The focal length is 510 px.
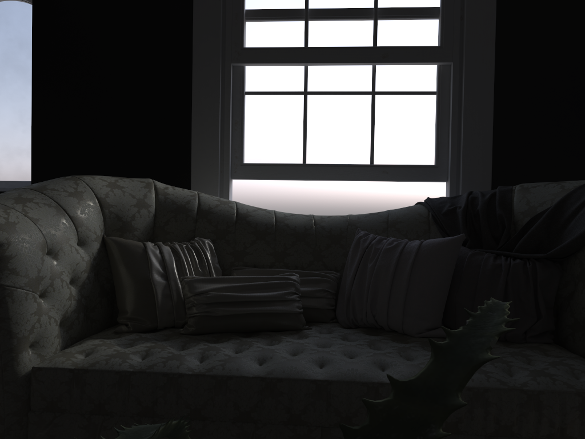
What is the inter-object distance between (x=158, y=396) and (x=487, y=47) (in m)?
2.67

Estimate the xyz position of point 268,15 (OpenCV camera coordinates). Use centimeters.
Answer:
(-15, -134, 318)

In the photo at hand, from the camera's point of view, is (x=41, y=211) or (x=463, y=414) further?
(x=41, y=211)

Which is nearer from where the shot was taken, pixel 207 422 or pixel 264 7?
pixel 207 422

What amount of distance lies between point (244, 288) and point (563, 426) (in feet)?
4.11

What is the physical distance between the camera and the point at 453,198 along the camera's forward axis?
2.63m

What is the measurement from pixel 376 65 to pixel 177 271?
184 cm

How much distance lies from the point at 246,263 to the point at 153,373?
0.96 meters

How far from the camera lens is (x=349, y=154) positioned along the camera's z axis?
3.21m

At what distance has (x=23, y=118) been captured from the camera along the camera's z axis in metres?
3.76

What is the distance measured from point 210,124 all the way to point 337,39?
951 millimetres

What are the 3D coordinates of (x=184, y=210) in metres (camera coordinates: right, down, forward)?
(-0.56, -0.10, 2.60)

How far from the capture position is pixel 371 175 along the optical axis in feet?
10.4

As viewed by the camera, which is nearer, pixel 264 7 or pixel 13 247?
pixel 13 247

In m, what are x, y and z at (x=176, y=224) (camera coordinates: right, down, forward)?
(-0.59, -0.02, 2.57)

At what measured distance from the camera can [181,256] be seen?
2.32 meters

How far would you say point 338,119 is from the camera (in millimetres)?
3215

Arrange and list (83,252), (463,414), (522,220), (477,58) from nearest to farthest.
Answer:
(463,414)
(83,252)
(522,220)
(477,58)

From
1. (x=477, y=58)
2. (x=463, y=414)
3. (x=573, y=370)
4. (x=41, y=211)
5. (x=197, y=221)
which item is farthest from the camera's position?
(x=477, y=58)

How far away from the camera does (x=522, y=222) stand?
2.33m

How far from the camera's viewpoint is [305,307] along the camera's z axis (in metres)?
2.33

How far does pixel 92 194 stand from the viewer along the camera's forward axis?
2.33 meters

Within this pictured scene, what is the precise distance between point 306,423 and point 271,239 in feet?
3.73
